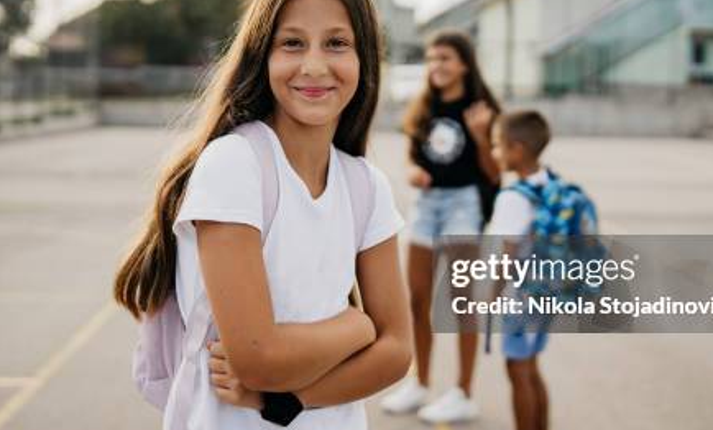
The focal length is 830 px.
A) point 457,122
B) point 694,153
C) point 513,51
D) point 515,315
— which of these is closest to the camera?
point 515,315

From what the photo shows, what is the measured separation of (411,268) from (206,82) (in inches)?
100

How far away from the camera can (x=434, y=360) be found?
545 cm

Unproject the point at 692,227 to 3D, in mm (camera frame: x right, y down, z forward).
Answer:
(4136, 148, 10308)

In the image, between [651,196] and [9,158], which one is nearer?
[651,196]

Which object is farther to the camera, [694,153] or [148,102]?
[148,102]

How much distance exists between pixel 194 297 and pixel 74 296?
5636 millimetres

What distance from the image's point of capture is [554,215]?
3.39 meters

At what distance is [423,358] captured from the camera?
448cm

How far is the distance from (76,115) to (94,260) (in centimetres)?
2351

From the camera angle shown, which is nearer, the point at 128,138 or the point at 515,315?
the point at 515,315

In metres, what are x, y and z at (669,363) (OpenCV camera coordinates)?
(2.00, 0.95, 5.40)

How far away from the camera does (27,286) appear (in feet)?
23.2

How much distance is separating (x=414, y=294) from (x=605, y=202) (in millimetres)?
8720

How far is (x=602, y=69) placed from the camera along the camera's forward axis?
104 ft

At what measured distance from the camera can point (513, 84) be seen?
30987 millimetres

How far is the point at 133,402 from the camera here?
4.54 metres

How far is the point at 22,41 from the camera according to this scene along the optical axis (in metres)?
24.9

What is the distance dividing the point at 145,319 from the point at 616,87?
32.0 metres

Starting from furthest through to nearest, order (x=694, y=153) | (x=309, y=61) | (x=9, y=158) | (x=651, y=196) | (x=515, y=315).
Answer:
(x=694, y=153)
(x=9, y=158)
(x=651, y=196)
(x=515, y=315)
(x=309, y=61)

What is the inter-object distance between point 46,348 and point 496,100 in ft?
11.0

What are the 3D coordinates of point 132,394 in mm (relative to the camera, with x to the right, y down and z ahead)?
(-1257, 1007, 4670)

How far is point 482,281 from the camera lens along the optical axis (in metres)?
3.19
